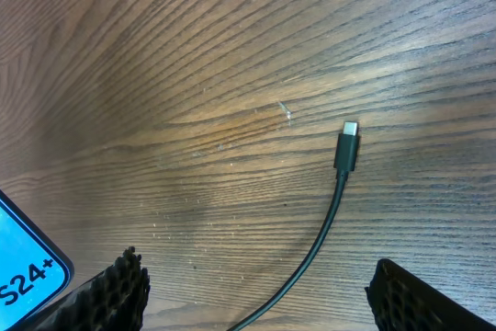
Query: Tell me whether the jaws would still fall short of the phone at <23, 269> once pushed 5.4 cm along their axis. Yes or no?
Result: no
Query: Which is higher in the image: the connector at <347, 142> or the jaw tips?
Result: the connector at <347, 142>
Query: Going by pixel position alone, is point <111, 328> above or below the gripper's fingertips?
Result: below
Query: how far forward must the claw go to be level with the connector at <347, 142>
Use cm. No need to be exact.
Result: approximately 8 cm
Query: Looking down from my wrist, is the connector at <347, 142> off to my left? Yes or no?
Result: no
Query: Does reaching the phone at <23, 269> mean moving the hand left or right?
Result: left
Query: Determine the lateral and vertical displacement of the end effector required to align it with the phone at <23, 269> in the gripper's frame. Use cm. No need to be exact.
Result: left: 11 cm; down: 3 cm
